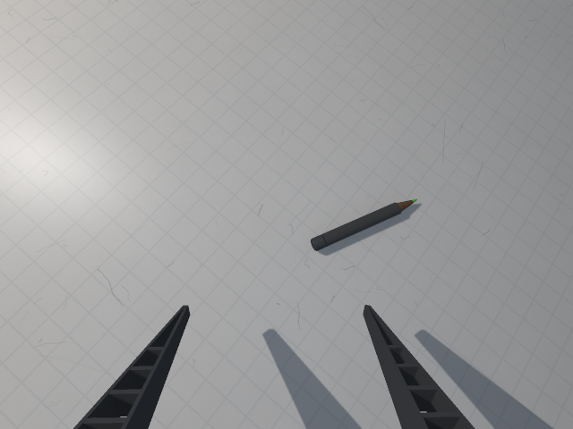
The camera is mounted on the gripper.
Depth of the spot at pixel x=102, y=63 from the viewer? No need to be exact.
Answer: 21 centimetres.
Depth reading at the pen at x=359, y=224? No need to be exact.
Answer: 19 centimetres.
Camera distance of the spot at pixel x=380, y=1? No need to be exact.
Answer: 25 centimetres.
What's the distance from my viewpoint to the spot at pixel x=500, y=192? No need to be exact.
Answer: 21 centimetres.
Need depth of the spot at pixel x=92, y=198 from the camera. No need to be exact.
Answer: 19 centimetres.
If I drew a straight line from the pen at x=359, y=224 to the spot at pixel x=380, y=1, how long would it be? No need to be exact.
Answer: 24 centimetres.
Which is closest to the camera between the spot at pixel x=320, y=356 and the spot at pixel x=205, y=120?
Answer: The spot at pixel x=320, y=356.
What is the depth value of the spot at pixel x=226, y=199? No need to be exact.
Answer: 19 centimetres.
